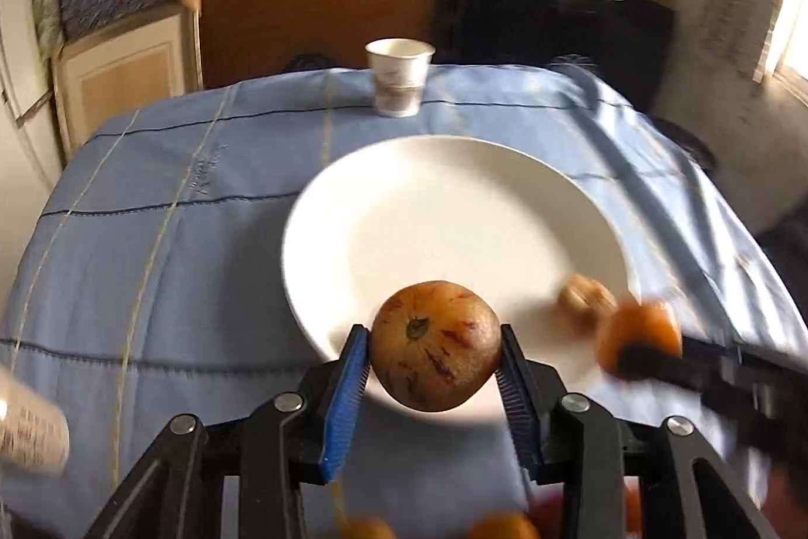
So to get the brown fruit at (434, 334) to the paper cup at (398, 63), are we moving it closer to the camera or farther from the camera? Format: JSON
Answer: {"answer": "farther"}
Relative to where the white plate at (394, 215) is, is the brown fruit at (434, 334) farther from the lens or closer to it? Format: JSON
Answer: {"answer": "closer"}
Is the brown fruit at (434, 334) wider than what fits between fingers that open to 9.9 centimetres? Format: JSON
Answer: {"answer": false}
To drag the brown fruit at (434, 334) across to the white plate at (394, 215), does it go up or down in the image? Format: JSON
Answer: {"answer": "up"}
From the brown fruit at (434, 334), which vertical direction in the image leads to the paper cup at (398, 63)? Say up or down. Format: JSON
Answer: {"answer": "up"}
